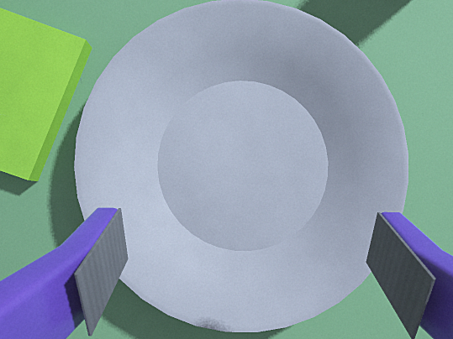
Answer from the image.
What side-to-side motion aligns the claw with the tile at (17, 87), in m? Estimate: 0.120 m to the left.
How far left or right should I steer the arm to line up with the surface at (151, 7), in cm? 5.3 cm to the left or so.
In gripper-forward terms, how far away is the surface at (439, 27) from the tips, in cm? 13.2 cm in the pointing direction.
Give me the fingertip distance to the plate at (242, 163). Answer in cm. About 8.0 cm.
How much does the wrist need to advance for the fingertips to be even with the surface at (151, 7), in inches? 4.9 in or so.
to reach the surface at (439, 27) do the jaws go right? Yes.
